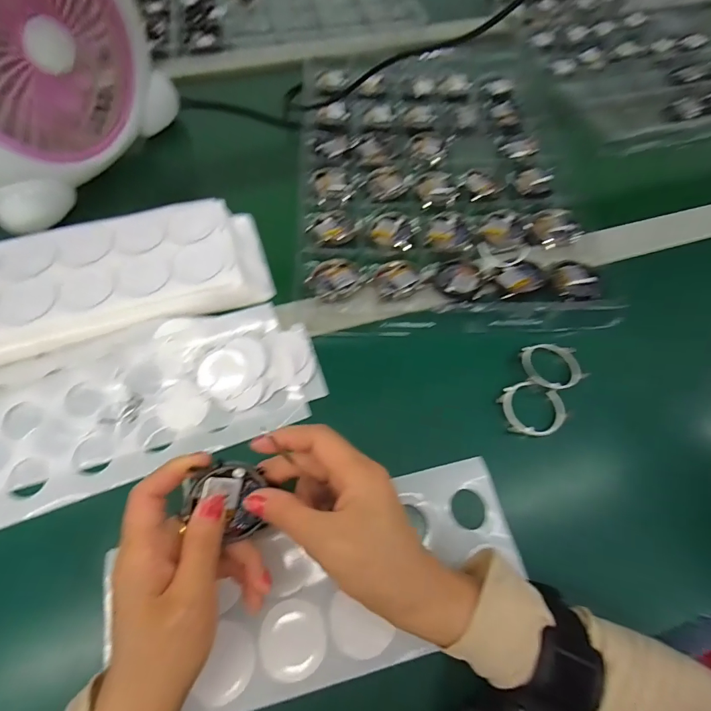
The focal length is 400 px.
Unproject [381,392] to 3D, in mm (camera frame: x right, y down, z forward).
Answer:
(24, 34, 365)

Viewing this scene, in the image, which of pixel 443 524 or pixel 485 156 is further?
pixel 485 156

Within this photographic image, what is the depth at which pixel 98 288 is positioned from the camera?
0.336 metres

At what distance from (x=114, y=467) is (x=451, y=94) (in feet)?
1.912

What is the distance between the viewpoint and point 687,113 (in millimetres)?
526

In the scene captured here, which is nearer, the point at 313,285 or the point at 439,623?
the point at 439,623

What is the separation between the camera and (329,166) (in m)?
0.461

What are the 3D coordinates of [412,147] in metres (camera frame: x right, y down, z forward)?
(0.068, -0.251, 0.486)

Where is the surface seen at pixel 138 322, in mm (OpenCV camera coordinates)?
(-183, -28, 340)

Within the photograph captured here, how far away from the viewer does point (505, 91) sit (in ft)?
1.755

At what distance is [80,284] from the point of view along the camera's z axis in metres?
0.339

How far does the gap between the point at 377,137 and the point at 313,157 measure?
0.296 ft

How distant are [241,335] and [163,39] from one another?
517 mm

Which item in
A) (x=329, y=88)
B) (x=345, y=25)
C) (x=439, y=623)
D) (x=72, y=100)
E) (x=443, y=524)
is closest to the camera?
(x=439, y=623)

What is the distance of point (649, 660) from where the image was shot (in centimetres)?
21.1

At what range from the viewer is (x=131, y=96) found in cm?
44.3

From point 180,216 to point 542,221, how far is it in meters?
0.362

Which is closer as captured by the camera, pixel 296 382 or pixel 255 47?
pixel 296 382

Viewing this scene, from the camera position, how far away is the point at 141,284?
13.35 inches

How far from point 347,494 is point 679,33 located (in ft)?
2.784

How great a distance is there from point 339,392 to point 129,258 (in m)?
0.218

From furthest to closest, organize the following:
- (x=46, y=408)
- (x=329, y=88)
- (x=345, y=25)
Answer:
(x=345, y=25) → (x=329, y=88) → (x=46, y=408)

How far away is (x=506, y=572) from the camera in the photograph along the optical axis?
0.229m
